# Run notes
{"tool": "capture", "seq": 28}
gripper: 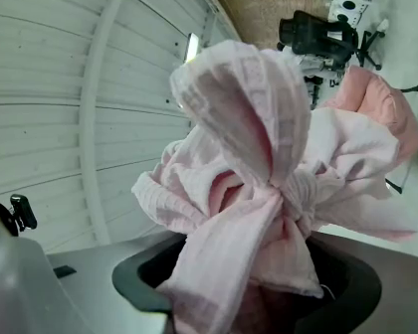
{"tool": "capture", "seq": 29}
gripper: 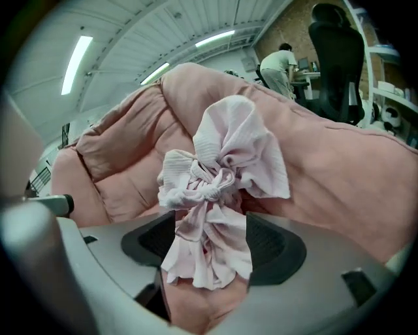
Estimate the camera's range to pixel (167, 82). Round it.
26cm
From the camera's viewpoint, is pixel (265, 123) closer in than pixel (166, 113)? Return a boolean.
true
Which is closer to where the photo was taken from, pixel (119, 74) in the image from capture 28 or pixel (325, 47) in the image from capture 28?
pixel (325, 47) in the image from capture 28
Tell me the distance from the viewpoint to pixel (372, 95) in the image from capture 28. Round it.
49cm
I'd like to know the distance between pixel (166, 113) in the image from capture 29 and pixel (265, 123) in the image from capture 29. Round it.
28cm
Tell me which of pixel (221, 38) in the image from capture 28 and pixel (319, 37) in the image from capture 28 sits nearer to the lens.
pixel (319, 37) in the image from capture 28
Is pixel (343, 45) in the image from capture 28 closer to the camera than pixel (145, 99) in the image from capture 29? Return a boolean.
false
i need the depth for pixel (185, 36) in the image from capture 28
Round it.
227cm
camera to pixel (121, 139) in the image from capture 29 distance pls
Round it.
23cm
